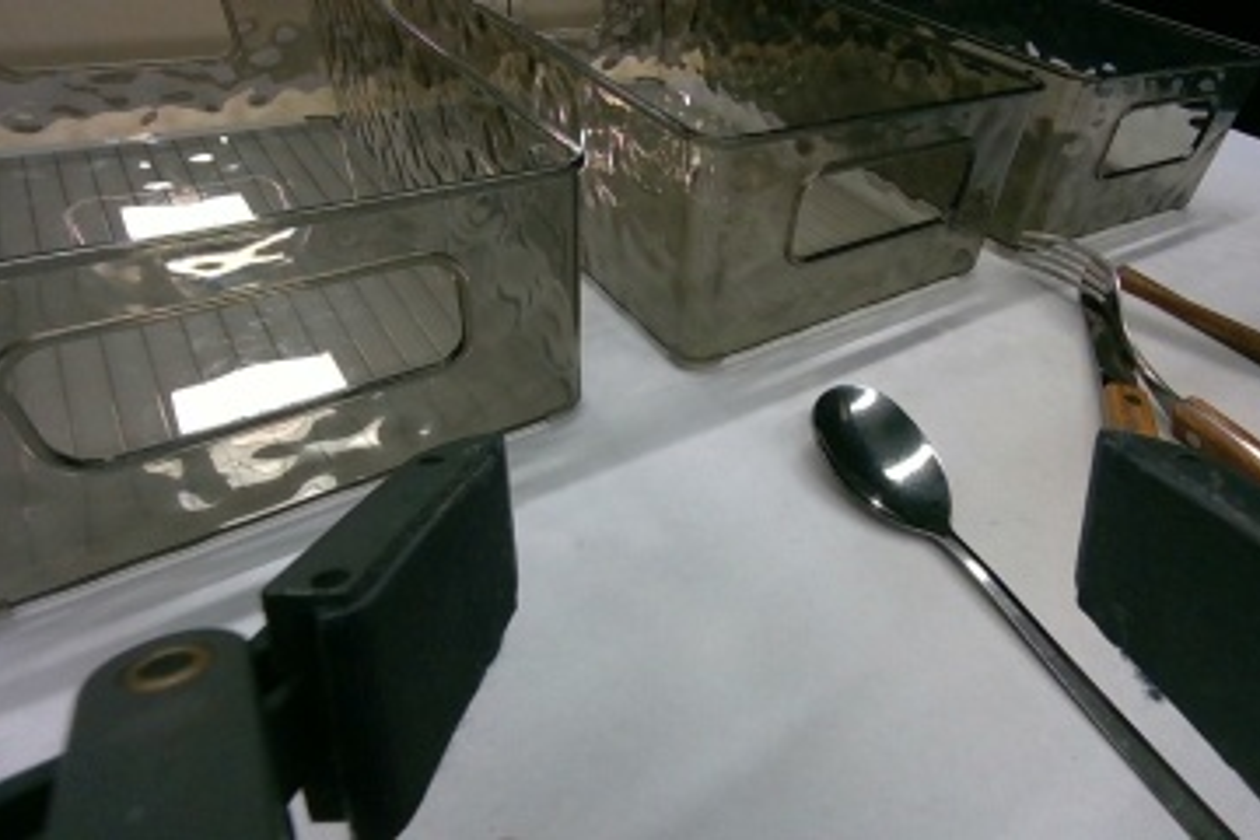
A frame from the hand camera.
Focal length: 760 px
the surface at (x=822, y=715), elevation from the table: 0.000m
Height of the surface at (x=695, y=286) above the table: 0.031m
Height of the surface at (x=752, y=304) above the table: 0.021m
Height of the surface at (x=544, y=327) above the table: 0.033m
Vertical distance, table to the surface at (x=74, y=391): 0.032m
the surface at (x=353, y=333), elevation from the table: 0.026m
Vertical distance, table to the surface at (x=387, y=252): 0.065m
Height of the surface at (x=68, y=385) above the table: 0.033m
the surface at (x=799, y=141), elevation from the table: 0.073m
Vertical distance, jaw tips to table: 0.072m
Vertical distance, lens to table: 0.150m
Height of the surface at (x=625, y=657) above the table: 0.000m
